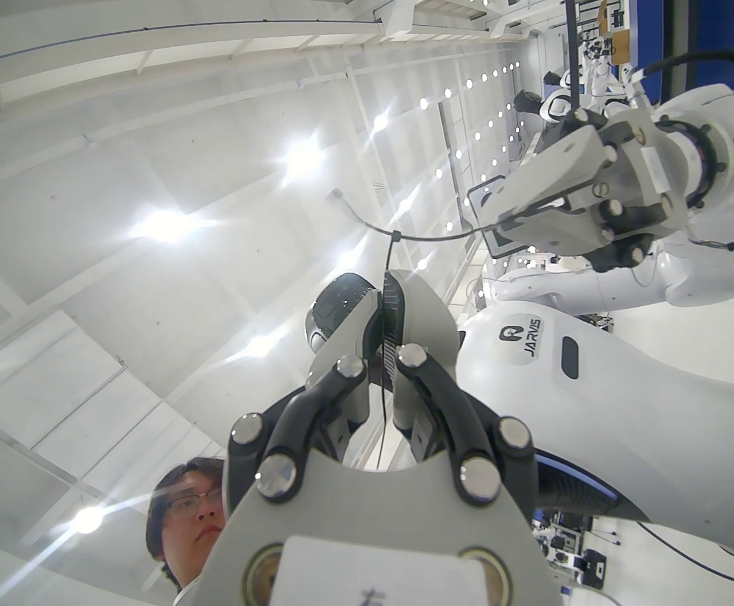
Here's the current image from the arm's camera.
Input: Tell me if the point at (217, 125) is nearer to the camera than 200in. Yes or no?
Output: yes
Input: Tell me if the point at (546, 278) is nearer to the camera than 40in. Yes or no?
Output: yes
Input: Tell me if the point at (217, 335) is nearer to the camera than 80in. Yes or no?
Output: no
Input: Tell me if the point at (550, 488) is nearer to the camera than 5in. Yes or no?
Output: no
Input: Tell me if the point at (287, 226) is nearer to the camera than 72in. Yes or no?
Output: no
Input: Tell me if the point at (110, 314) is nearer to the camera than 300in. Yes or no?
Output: yes
